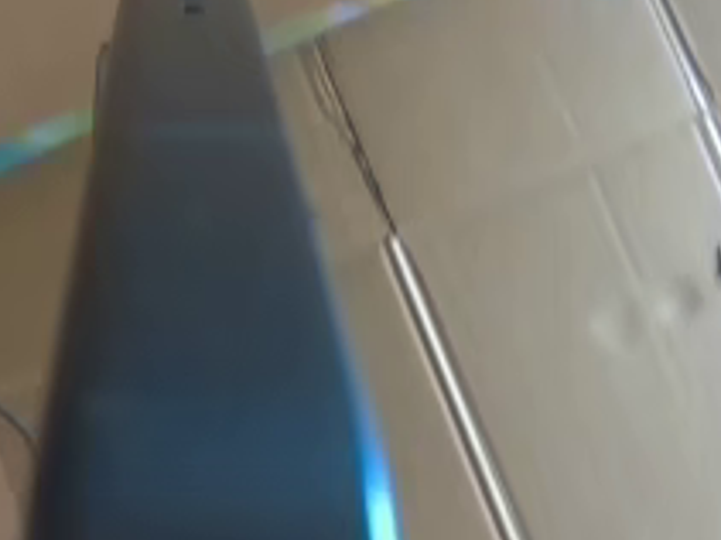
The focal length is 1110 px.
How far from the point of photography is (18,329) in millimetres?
1109

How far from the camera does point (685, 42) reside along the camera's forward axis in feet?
3.780

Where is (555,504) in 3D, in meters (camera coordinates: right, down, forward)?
(0.177, 0.221, 1.089)

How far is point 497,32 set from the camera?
114.9cm

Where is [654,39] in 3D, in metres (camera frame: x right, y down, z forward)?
(0.261, -0.210, 1.151)

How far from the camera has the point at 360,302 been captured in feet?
3.637

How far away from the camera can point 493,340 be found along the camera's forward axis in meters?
1.107

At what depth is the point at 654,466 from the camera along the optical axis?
1.097 meters

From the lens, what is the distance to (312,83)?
3.729ft

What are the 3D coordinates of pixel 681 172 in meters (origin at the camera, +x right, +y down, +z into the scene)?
(0.285, -0.085, 1.134)

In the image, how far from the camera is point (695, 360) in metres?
1.110

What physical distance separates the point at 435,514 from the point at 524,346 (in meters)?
0.178

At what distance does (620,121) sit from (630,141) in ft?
0.071

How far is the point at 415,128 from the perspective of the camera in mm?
1134
